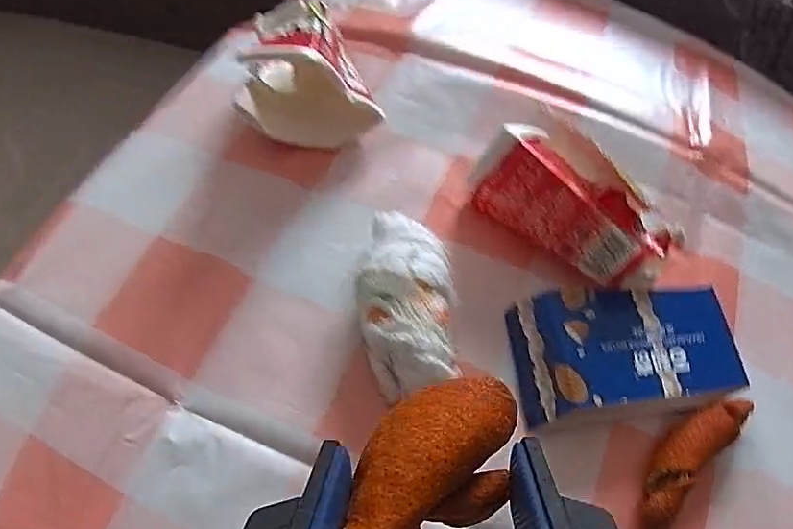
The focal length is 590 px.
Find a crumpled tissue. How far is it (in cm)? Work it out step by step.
Location: (410, 318)
Endpoints: (356, 311), (455, 298)
Size in the image = √((455 − 356)² + (311 − 298)²) = 100 px
True size ≈ 4.1 cm
Distance from the camera = focal length × true size / size in the image = 590 × 4.1 / 100 = 24.2 cm
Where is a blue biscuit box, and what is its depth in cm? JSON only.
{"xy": [626, 356], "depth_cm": 24.2}
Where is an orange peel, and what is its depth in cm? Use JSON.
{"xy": [424, 462], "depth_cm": 11.1}
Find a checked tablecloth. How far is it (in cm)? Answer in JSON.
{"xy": [780, 217], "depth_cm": 31.7}
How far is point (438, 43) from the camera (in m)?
0.347
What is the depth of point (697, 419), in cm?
23.1
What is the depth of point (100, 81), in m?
0.694
